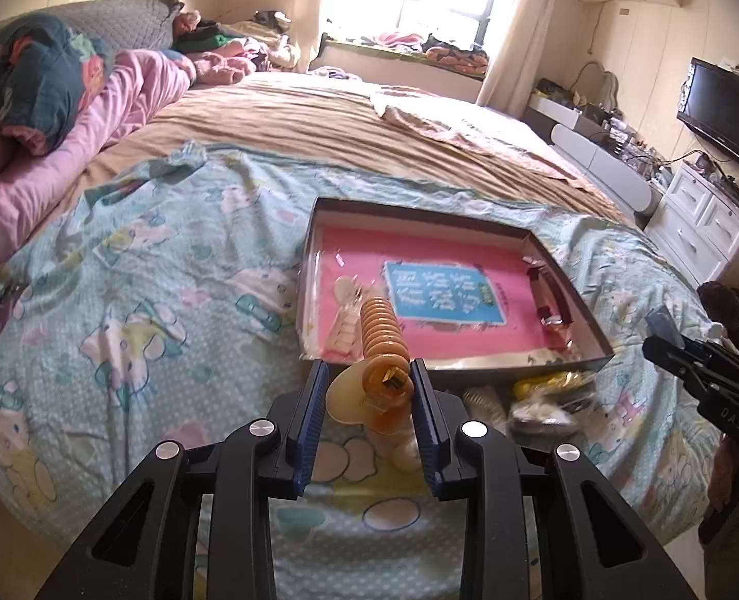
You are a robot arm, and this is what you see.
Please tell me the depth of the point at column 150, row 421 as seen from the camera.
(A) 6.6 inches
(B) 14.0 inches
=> A
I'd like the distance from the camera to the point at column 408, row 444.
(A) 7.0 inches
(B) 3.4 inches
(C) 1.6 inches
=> A
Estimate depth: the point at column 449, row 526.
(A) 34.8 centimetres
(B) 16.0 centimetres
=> B
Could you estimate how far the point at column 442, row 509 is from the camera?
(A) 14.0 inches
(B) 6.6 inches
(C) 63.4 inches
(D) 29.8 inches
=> B
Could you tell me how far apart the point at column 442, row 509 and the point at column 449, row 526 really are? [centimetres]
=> 1.3 centimetres
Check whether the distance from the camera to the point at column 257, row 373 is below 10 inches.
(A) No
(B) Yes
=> B
